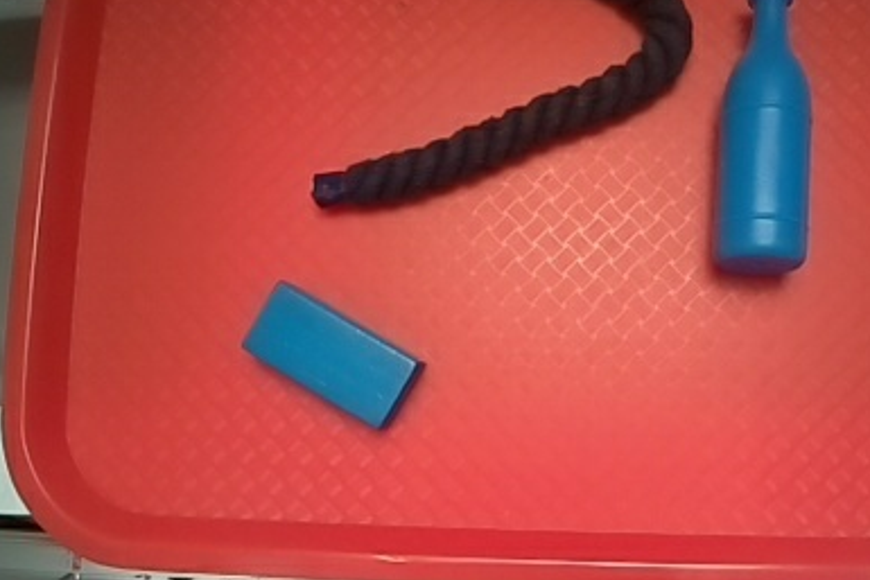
What's the blue block's width? 3.1 centimetres
Figure out the length of the blue block. 6.4 centimetres
The blue bottle-shaped toy near [762, 127] and the blue block near [331, 355]: distance? 18.2 centimetres
